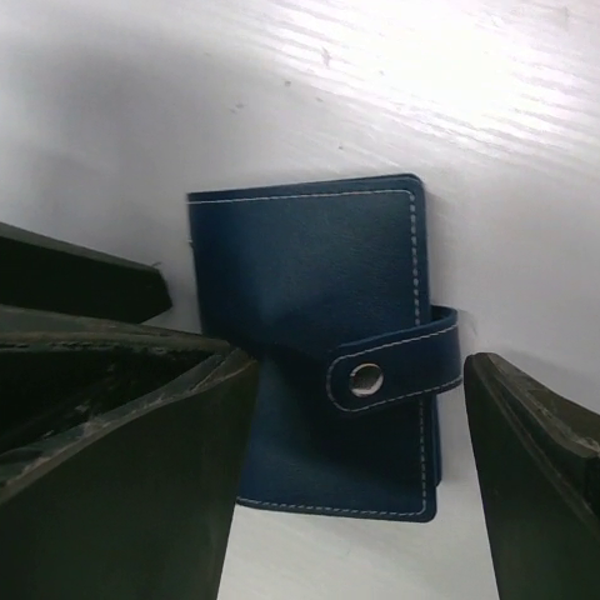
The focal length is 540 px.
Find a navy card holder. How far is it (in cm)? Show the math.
Location: (328, 300)
Edges: (313, 183), (350, 516)
Apparent span = √((350 - 313)² + (516 - 183)²) = 335 px
Actual span ≈ 10.6 cm
Distance = focal length · actual span / apparent span = 540 · 10.6 / 335 = 17.1 cm
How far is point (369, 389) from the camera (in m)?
0.155
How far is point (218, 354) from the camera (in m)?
0.136
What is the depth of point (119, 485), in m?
0.071
